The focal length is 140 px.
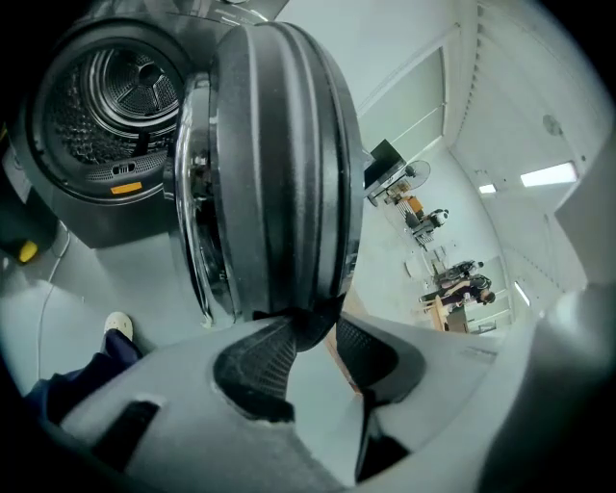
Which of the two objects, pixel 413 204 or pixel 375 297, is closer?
pixel 375 297

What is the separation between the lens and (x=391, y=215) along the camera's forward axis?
11.751 feet

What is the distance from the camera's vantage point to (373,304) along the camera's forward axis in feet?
5.131

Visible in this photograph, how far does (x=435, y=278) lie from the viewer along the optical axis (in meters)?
3.781

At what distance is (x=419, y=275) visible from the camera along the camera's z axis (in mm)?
2537

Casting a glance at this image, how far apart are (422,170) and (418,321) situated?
2930 mm

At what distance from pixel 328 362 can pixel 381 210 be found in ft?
11.040

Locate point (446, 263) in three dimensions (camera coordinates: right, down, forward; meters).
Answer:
(4.509, 0.657, 3.815)

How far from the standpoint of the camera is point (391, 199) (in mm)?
4033

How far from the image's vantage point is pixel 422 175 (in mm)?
2495

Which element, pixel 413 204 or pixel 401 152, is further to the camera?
pixel 413 204

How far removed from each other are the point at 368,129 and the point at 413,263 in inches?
101.26

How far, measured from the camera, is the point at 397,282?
2144 millimetres

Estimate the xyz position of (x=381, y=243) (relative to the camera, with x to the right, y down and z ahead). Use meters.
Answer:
(1.239, -0.012, 2.423)

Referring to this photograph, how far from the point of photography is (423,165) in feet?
7.521

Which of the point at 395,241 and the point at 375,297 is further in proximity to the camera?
the point at 395,241

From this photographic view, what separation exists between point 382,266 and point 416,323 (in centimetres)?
130.8

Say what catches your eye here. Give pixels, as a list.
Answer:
- door (279, 165)
- drum (125, 96)
